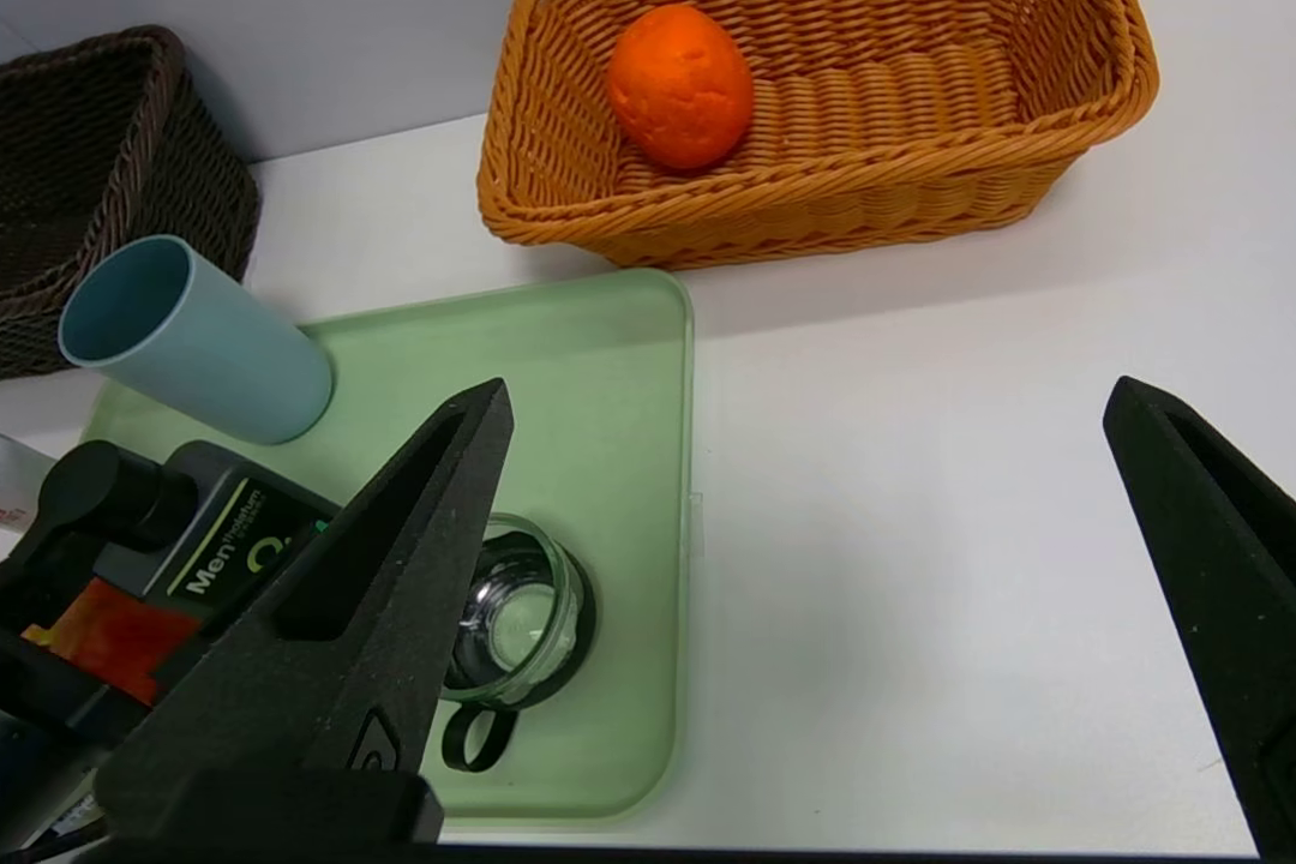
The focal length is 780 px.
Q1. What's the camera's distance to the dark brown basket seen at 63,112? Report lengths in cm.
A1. About 50.4 centimetres.

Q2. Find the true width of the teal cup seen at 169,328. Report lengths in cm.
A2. About 6.8 centimetres.

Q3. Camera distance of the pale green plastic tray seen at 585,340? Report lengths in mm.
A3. About 417 millimetres.

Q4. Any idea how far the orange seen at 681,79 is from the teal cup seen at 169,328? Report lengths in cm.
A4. About 25.9 centimetres.

